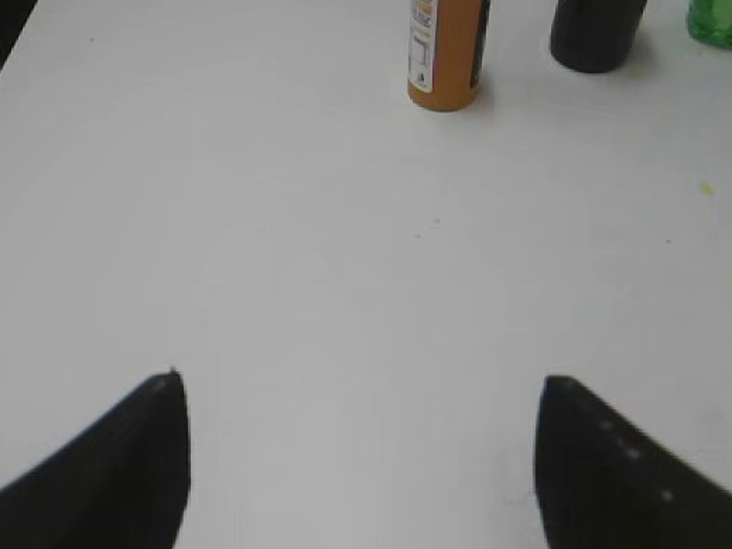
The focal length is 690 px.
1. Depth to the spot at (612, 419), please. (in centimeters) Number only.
10.2
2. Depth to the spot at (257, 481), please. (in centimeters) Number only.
33.5
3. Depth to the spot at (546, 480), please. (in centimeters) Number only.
11.6
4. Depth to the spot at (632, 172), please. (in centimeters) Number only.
45.6
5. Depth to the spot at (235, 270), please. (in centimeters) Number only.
41.0
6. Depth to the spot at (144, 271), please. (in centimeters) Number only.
41.0
